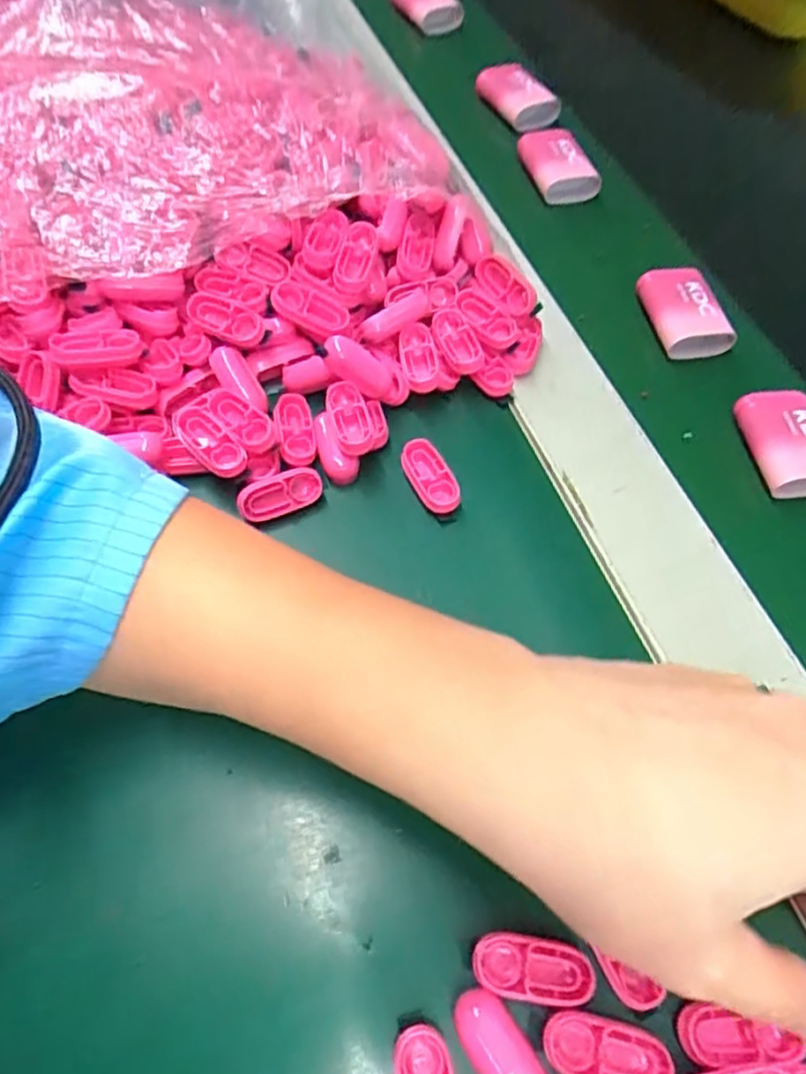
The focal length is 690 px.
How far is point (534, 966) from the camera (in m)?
0.195
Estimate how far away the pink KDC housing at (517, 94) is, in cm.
43.8
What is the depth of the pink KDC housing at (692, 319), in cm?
34.5
